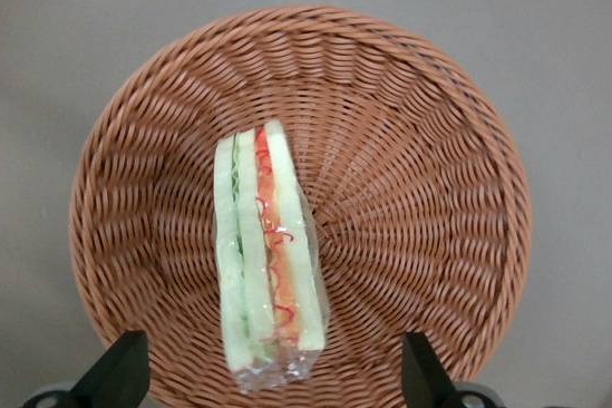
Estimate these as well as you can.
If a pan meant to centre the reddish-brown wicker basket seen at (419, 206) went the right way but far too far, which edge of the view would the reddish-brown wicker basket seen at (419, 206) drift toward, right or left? left
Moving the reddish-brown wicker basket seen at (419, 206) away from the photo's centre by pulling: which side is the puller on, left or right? right
